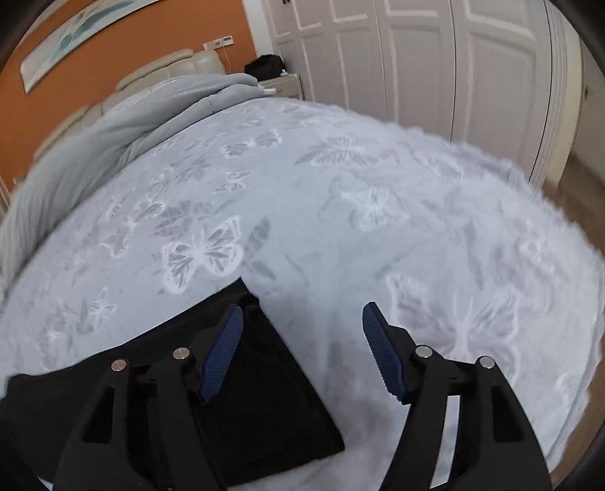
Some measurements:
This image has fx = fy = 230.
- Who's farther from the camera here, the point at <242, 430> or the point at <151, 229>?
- the point at <151, 229>
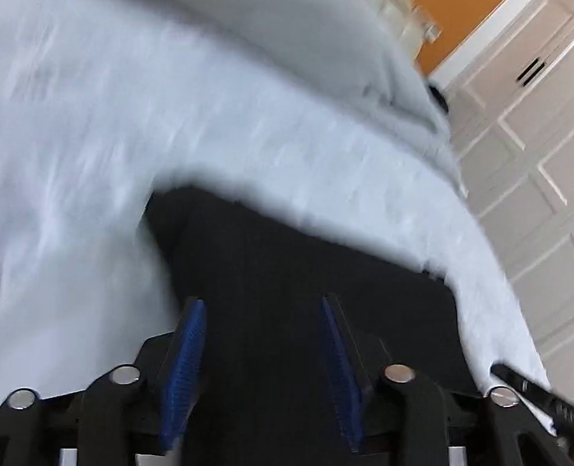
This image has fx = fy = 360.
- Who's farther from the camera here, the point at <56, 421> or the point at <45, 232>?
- the point at <45, 232>
